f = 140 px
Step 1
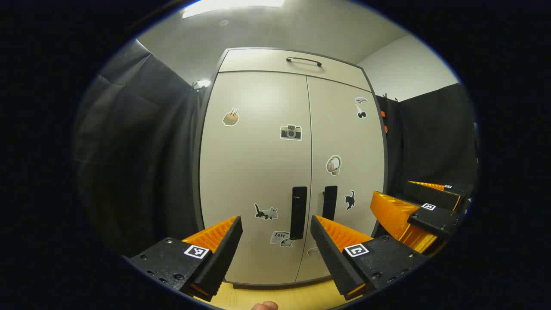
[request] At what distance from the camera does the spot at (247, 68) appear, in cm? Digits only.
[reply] 31.5
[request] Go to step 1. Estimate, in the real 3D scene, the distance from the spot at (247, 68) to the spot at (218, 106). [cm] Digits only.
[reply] 16.3
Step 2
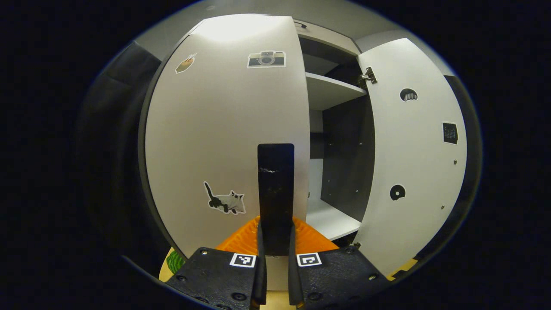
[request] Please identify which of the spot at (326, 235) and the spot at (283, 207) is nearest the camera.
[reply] spot at (283, 207)
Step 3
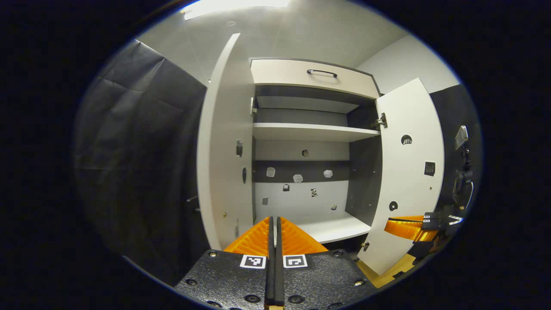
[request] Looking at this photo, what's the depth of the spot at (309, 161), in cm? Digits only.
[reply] 25.7
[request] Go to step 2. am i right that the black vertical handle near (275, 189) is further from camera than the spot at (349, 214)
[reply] No
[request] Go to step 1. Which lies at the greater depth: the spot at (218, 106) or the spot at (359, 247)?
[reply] spot at (218, 106)
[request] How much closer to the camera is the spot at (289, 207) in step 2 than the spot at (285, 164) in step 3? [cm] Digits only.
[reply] 13.8
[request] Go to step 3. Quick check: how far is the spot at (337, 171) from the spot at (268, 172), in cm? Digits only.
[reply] 13.9
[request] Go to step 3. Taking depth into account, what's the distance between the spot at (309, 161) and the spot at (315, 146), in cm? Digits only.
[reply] 3.6
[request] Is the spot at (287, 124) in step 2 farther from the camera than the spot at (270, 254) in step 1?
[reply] No
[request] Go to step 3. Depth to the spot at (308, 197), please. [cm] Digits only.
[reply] 25.9
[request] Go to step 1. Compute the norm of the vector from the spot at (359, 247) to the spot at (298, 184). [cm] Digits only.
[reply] 23.7
